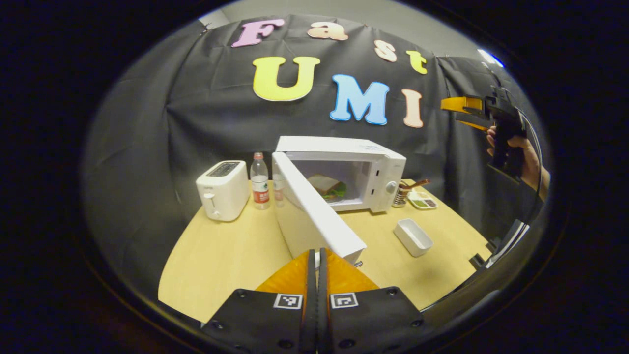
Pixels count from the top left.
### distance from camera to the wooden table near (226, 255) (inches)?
13.6 in.

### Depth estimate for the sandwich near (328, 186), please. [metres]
0.654 m.

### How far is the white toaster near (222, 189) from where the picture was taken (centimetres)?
43.1 cm.

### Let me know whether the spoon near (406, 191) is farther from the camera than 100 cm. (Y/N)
N.

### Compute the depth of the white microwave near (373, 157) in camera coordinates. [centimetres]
49.6 cm.

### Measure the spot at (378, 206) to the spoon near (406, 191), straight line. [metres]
0.164 m.

